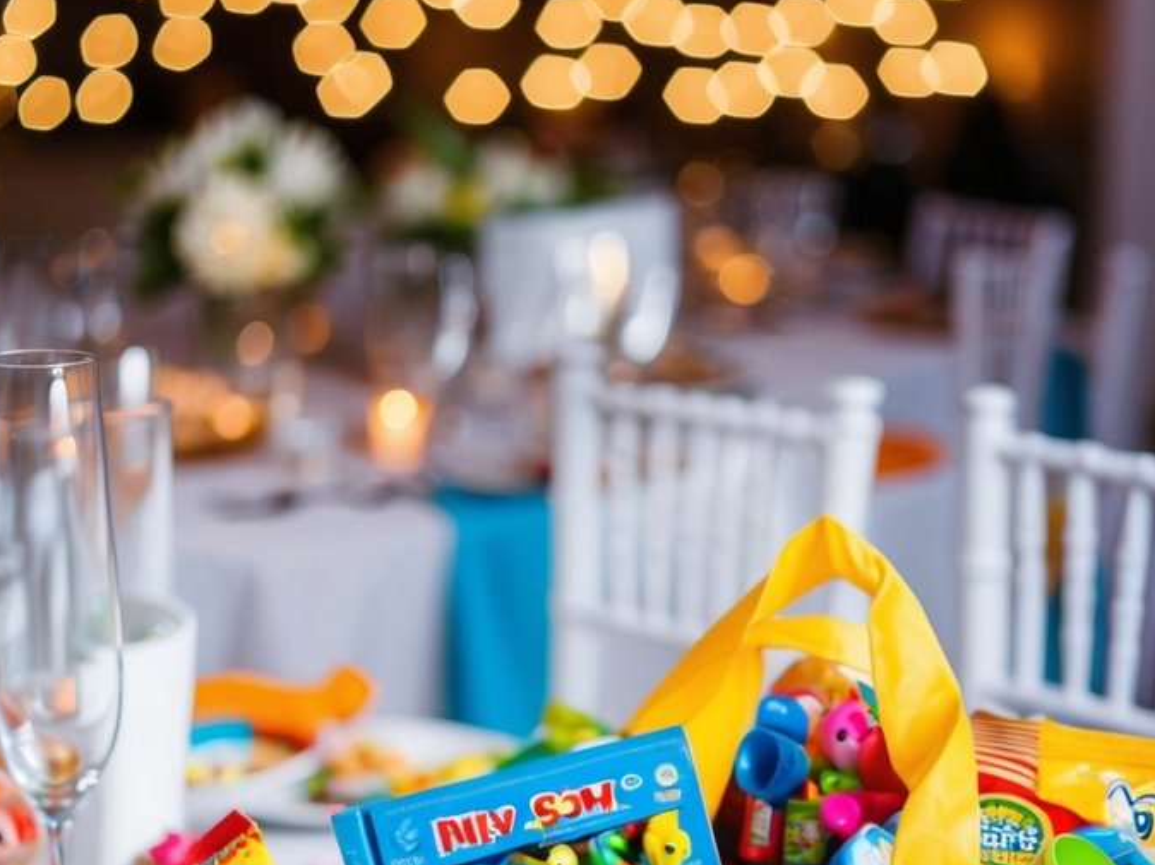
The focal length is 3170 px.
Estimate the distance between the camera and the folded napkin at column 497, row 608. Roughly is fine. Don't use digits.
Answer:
two hundred ninety-six centimetres
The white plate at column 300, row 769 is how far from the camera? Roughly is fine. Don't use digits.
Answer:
one hundred ninety-five centimetres
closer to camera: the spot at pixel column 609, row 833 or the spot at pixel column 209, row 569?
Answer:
the spot at pixel column 609, row 833
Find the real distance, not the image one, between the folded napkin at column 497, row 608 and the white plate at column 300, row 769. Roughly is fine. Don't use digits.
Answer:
one hundred three centimetres
